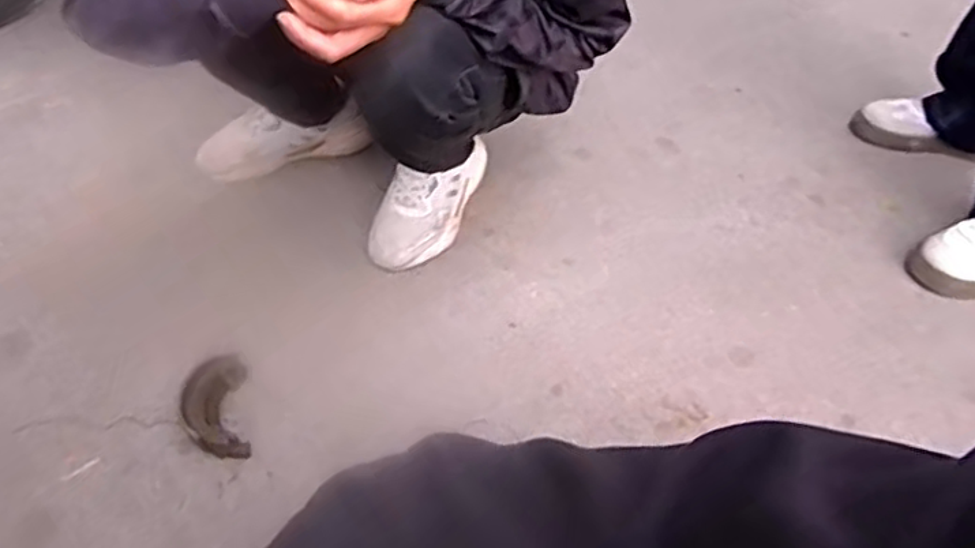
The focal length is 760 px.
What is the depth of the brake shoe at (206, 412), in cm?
86.6
